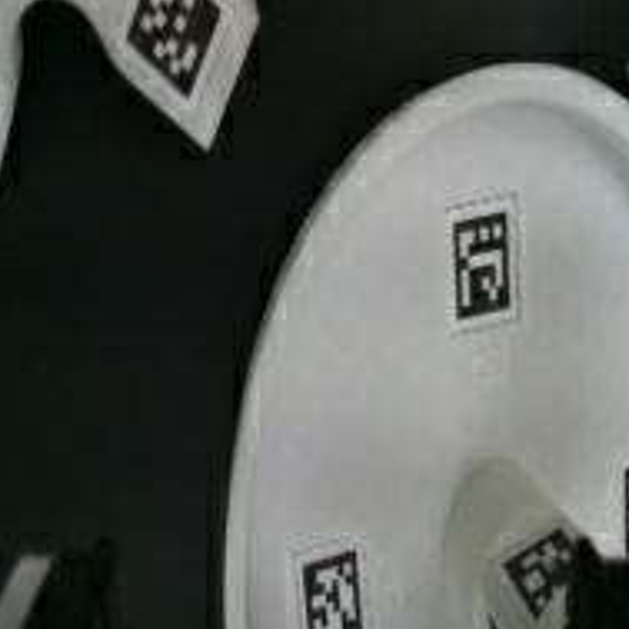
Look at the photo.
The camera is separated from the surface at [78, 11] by one hundred sixty-eight millimetres.
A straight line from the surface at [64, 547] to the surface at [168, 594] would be thirty-six millimetres long.
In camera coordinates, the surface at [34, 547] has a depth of one hundred eighty-four millimetres.
